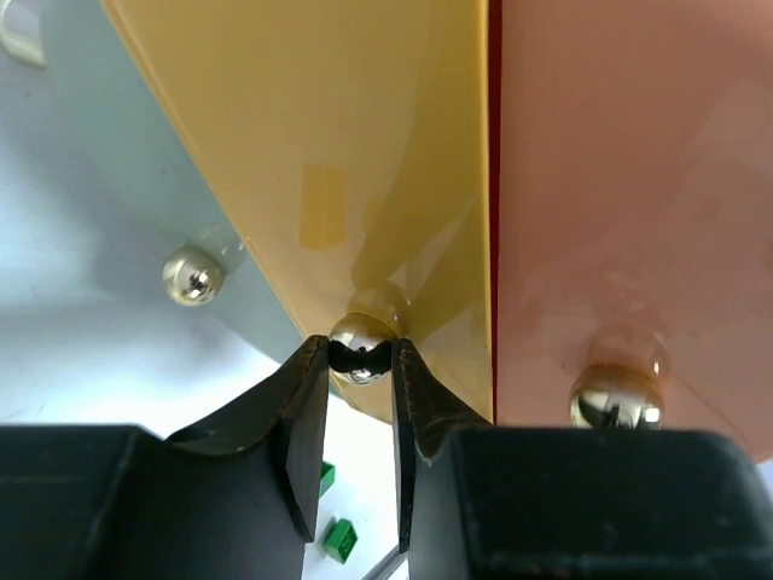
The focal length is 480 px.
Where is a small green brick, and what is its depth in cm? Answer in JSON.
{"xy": [342, 537], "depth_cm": 50.4}
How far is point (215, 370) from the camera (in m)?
0.29
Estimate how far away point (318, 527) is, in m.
0.49
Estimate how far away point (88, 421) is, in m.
0.23
